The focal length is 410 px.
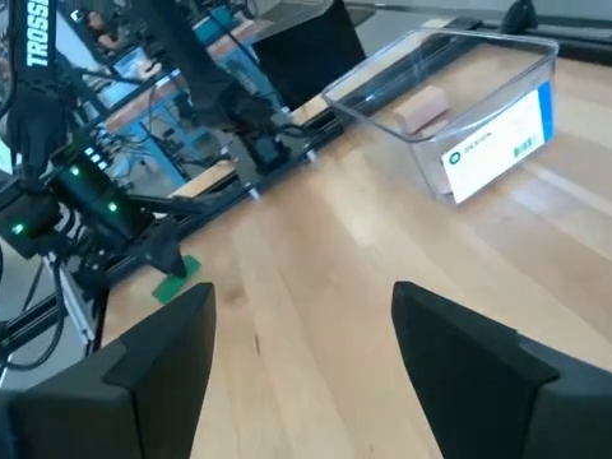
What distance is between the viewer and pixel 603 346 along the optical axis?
0.282 metres

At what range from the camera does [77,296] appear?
1.962ft

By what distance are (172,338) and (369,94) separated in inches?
24.30

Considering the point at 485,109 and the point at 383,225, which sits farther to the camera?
the point at 383,225

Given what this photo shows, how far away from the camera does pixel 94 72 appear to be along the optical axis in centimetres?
190.7

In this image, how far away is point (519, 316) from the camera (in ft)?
1.053

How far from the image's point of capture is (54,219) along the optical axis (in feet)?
1.419

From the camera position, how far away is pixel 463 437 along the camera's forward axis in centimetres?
7.8

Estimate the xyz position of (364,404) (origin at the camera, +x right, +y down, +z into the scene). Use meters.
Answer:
(0.044, 0.136, 0.325)

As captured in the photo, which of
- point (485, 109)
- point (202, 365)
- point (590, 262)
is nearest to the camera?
point (202, 365)

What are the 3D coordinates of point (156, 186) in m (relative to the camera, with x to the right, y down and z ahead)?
(-1.088, -0.310, 2.892)

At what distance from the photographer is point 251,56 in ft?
5.814

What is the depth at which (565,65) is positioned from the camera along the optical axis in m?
0.506

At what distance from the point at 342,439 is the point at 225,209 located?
413 mm

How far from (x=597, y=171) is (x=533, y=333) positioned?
17.3 cm

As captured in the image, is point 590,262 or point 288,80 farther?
point 288,80

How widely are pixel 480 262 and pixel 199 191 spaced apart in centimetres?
50.9

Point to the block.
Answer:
(174,279)
